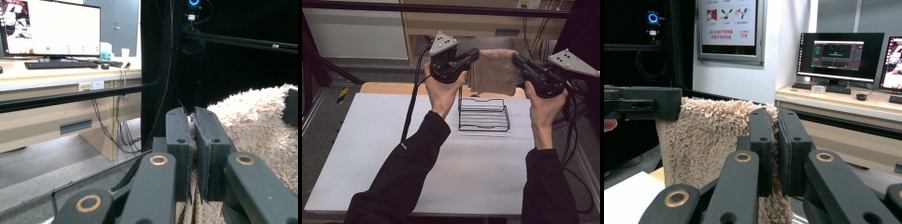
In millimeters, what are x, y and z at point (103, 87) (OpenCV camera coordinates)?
(-303, -163, 1486)

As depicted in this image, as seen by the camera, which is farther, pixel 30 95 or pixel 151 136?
pixel 151 136

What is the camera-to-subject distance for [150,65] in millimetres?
1342

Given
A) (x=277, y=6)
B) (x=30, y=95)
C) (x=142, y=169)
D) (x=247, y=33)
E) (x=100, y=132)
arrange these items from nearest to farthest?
(x=142, y=169) < (x=277, y=6) < (x=247, y=33) < (x=30, y=95) < (x=100, y=132)

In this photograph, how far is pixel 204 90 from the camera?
137.6 centimetres

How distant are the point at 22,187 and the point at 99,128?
0.64 m

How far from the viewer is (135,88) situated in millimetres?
1259

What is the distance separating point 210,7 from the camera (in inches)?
46.65

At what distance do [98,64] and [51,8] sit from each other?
444mm

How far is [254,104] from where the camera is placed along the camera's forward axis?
0.489 ft

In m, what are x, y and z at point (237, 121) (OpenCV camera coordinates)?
(0.059, 0.006, 0.138)

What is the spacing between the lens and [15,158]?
173.4 centimetres

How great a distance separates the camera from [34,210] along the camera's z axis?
50.70 inches

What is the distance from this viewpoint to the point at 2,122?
1.22 metres

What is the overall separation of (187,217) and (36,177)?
1709mm

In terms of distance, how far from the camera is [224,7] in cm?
112.5

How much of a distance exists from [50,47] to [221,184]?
168.9 centimetres

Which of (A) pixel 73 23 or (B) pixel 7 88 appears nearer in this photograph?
(B) pixel 7 88

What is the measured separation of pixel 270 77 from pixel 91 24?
1.29m

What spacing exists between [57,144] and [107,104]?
72.3cm

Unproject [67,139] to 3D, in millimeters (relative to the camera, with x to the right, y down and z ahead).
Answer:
(-749, 254, 2067)

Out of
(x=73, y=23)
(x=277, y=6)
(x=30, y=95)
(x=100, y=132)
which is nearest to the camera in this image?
(x=277, y=6)

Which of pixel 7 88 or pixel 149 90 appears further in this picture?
pixel 149 90
